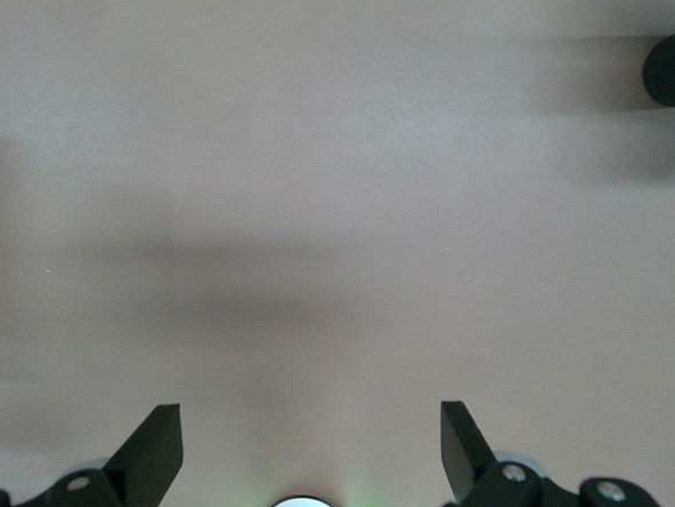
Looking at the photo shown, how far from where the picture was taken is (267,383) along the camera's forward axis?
0.711 metres

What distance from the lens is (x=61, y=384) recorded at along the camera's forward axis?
730 mm

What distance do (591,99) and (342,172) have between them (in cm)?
36.2

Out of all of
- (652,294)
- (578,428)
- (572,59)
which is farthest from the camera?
(578,428)

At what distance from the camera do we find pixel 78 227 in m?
0.678

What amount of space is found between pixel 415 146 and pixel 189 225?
35.5 cm

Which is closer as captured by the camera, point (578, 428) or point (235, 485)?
point (578, 428)

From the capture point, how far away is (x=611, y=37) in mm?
590

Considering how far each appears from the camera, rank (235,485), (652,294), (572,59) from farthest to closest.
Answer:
1. (235,485)
2. (652,294)
3. (572,59)

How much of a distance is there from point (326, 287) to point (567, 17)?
1.653 feet

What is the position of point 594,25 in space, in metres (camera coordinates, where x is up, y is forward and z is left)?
(0.310, 0.588, -0.350)

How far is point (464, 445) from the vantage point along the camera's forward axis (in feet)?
0.398

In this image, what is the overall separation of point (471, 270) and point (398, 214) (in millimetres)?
139

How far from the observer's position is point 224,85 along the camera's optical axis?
62.7 centimetres

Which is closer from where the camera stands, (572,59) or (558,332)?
(572,59)

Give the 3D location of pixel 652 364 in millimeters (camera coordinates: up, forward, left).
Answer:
(-172, 674, -488)

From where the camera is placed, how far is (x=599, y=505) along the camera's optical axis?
9.2 cm

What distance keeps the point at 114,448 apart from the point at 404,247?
0.593m

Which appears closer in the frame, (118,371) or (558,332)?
(558,332)

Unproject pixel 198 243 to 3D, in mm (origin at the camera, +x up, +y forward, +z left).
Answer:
(15, 673, 211)

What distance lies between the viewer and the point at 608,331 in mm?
667

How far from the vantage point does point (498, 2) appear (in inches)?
23.19

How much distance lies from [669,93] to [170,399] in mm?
852
